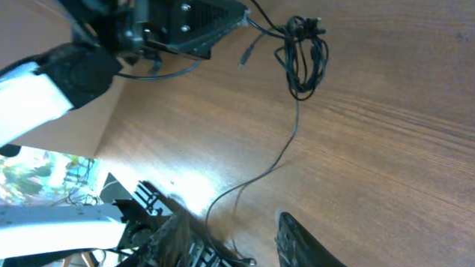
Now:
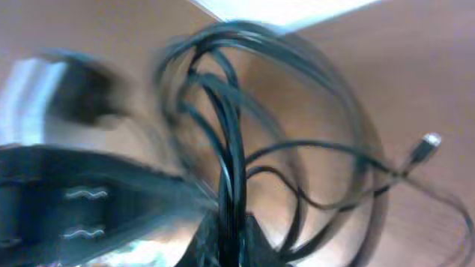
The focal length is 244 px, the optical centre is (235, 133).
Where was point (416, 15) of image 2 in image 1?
out of view
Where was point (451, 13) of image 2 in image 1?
out of view
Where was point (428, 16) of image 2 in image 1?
out of view
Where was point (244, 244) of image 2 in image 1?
on the gripper
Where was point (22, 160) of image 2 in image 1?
moved
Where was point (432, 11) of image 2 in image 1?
out of view
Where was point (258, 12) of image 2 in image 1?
out of view
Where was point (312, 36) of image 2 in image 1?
out of view
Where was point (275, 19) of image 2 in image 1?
out of view
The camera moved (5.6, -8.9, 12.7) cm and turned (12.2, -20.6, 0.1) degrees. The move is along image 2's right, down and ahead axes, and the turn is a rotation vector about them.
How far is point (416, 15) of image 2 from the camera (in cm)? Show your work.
Match in image 1: out of view, so can't triangulate
Estimated depth ≈ 41.3 cm
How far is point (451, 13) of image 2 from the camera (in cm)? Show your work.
Match in image 1: out of view, so can't triangulate
Estimated depth ≈ 36.6 cm
